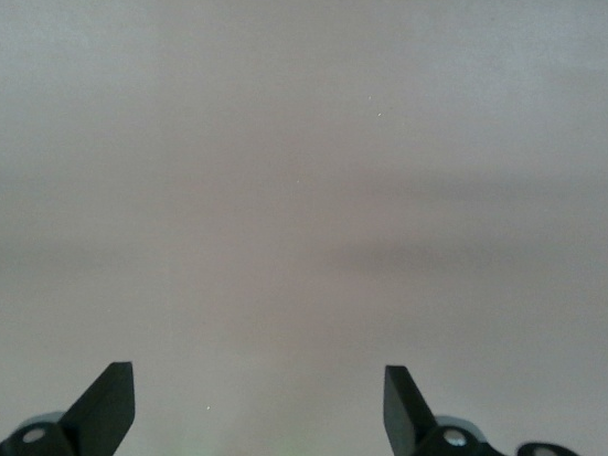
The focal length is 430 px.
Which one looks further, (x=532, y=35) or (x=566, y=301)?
(x=566, y=301)

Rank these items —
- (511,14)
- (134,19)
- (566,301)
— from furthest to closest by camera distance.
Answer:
(566,301), (511,14), (134,19)

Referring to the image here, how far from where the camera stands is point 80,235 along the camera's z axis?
1.752 ft

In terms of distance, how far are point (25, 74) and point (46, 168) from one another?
0.357 ft

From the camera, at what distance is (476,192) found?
55.6 centimetres

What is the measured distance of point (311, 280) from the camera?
1.896ft

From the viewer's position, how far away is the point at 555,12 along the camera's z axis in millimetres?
496

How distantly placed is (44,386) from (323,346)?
404 millimetres

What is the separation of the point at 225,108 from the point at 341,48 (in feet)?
0.50

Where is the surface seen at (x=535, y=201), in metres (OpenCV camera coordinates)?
(0.304, -0.035, 0.566)

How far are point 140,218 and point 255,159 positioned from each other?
16.4 cm

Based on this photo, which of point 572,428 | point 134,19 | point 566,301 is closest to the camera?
point 134,19

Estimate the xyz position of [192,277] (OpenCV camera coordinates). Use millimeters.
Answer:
(-148, 66, 564)

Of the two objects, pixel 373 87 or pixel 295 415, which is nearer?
pixel 373 87

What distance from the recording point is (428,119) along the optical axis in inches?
20.58

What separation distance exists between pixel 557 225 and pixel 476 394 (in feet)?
0.91

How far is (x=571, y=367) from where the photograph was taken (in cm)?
65.2

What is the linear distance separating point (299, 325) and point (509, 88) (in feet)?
1.33

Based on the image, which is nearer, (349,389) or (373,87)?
(373,87)

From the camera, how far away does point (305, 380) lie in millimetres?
626

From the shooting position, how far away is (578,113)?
0.53m

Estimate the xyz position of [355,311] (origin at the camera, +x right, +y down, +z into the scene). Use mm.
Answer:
(71, 116, 597)

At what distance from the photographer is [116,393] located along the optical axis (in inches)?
5.33
